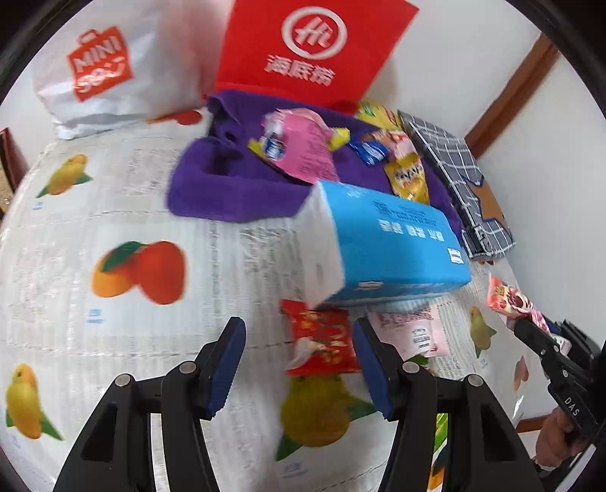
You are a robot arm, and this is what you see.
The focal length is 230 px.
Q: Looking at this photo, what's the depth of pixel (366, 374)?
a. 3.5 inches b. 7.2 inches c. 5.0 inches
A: a
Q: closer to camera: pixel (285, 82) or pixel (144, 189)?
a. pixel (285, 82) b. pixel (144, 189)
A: b
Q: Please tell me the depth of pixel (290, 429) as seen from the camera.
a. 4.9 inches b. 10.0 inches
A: a
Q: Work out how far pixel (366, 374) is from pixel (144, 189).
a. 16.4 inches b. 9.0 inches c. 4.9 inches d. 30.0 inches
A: b
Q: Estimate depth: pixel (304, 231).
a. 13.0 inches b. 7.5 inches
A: b
